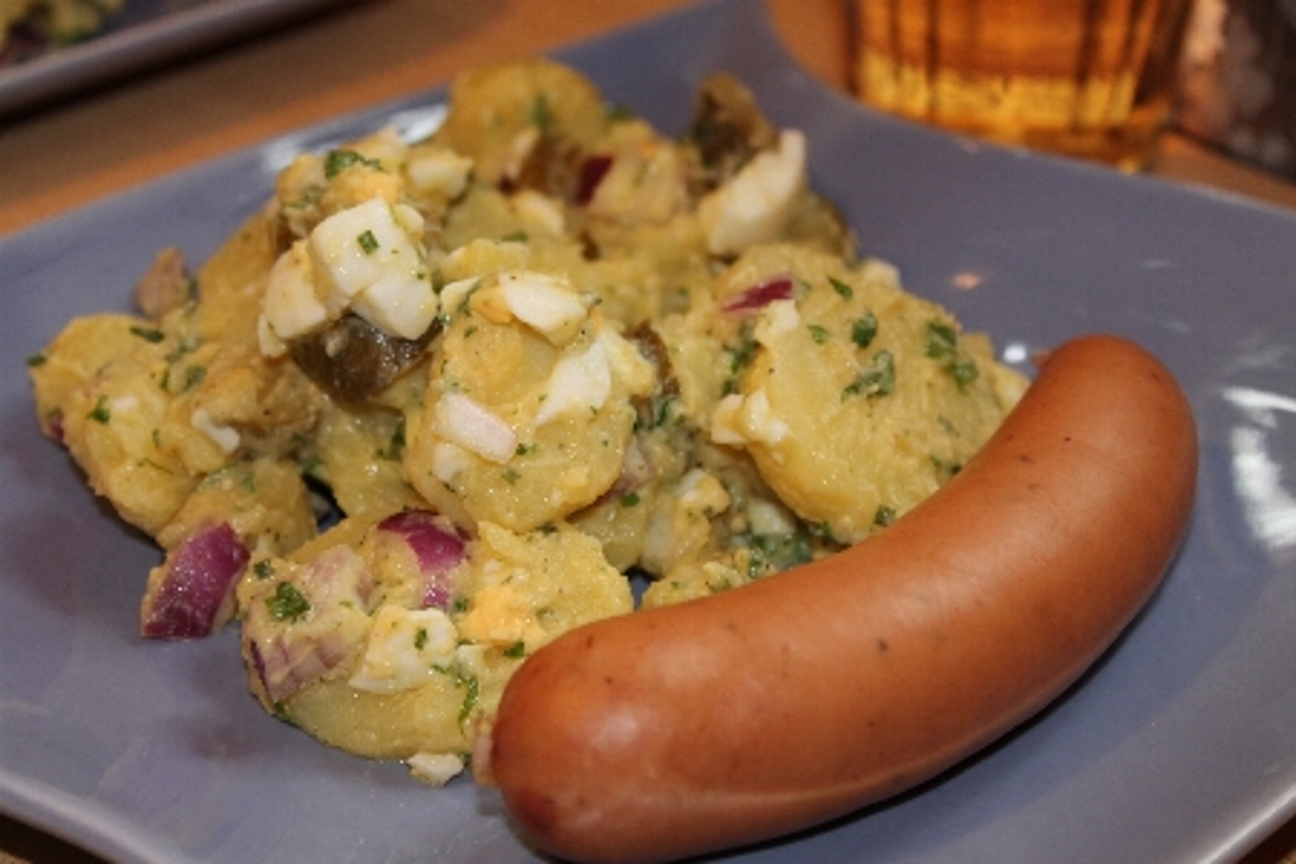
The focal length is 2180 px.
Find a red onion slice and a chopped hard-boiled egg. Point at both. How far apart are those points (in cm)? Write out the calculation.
Red onion slice: at (194, 586), depth ≈ 30.5 cm
Chopped hard-boiled egg: at (352, 277), depth ≈ 29.7 cm
Difference in the image plane ≈ 4.8 cm
Depth difference = 30.5 - 29.7 = 0.8 cm
Total distance = √(difference in the image plane² + depth difference²) = √(4.8² + 0.8²) = 4.9 cm
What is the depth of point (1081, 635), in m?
0.274
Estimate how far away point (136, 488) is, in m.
0.313
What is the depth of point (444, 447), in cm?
29.4
